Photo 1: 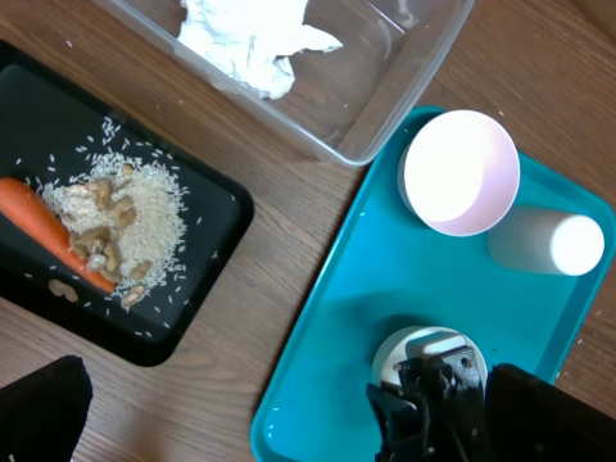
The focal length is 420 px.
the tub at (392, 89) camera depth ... 0.386 m.
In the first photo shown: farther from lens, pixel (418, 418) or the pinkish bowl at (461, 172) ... The pinkish bowl at (461, 172).
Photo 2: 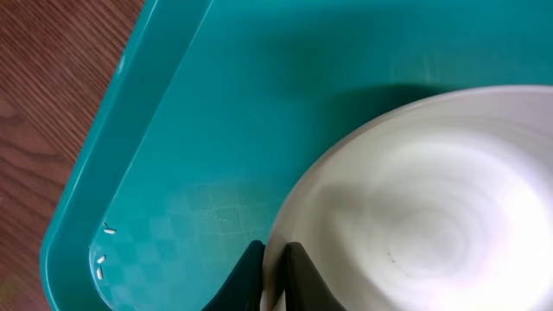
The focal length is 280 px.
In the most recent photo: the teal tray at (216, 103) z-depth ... 0.122 m.
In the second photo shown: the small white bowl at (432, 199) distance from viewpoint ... 0.105 m.
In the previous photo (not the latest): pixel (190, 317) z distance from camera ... 0.405 m.
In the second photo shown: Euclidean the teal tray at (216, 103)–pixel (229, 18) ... 0.035 m.
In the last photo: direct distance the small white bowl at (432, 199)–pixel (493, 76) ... 0.049 m.
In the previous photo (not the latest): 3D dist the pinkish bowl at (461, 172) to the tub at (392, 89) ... 0.120 m.
